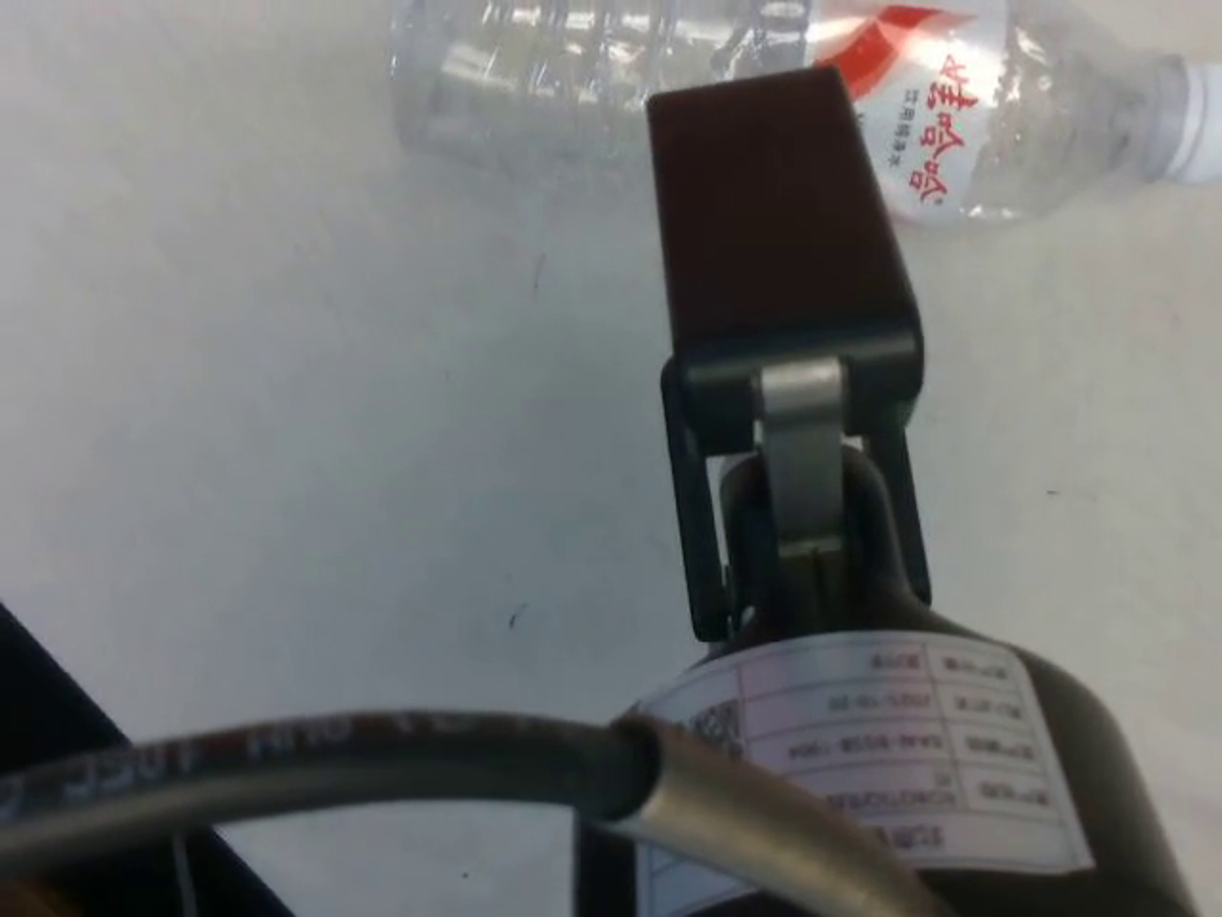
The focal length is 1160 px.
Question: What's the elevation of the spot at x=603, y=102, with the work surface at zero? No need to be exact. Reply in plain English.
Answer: It's 6 cm up.

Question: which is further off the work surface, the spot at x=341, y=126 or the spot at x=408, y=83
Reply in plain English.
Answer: The spot at x=408, y=83 is higher.

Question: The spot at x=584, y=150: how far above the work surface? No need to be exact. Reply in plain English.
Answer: It's 6 cm up.

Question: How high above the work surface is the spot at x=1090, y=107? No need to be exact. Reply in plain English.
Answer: Its height is 5 cm.

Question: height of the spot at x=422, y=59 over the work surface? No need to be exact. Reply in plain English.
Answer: Its height is 6 cm.

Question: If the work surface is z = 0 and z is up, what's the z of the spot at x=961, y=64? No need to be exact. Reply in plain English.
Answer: It's 5 cm up.

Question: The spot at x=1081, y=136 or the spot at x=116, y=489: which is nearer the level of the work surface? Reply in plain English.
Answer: It's the spot at x=116, y=489.

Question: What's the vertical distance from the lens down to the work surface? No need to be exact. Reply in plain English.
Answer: The camera is at 35 cm.

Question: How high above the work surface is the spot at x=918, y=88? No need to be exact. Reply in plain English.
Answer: It's 6 cm up.

